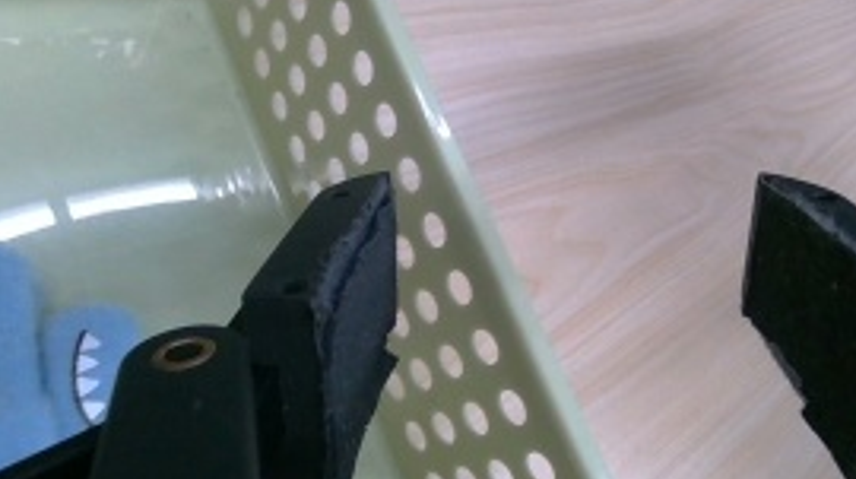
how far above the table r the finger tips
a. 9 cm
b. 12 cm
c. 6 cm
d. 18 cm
b
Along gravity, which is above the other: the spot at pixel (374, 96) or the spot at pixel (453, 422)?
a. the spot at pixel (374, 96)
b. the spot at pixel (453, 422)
a
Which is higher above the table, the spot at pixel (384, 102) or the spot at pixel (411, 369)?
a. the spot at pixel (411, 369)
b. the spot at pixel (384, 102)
b
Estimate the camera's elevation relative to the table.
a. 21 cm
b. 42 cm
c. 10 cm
a
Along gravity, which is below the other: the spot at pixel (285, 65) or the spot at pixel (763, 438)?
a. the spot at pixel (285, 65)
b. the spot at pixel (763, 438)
b
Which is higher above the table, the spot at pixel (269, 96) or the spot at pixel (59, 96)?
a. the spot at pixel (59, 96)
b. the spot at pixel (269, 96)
b
